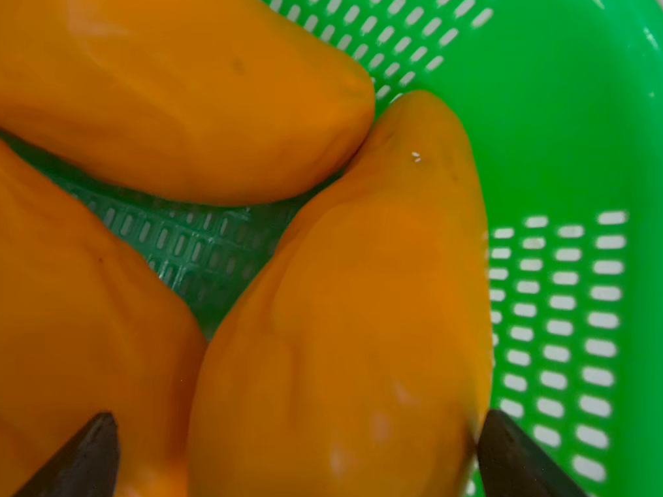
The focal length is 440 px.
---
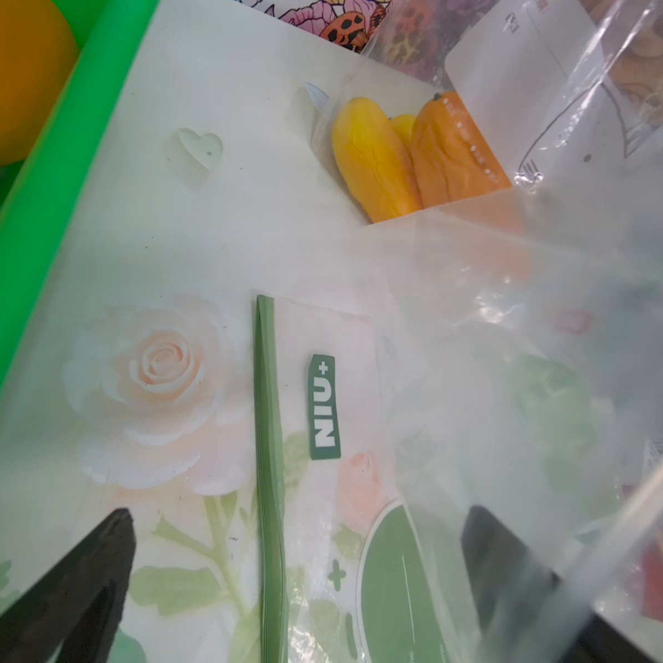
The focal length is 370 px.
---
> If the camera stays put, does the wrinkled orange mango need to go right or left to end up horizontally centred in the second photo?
left
